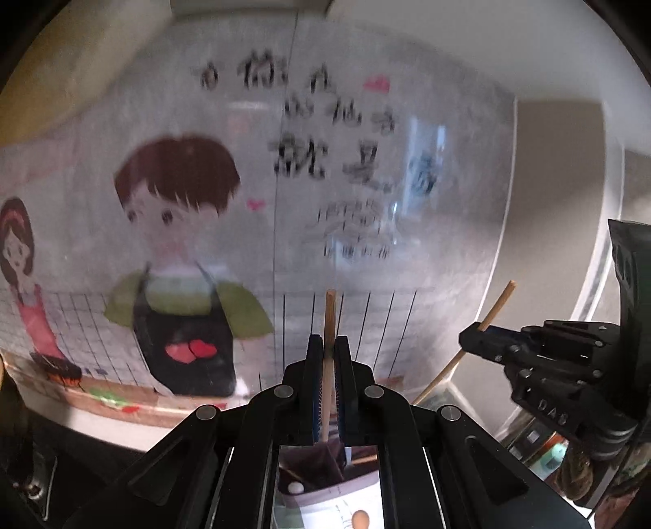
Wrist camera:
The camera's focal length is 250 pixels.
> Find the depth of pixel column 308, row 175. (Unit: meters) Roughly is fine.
0.27 m.
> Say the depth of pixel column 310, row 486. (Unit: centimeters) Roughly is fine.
26 cm.
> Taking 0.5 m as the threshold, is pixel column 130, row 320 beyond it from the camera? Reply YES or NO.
NO.
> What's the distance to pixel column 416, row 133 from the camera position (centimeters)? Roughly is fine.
28 cm.
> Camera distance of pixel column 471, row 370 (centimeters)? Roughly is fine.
45 cm.
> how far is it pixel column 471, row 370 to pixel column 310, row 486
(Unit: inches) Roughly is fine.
16 in.
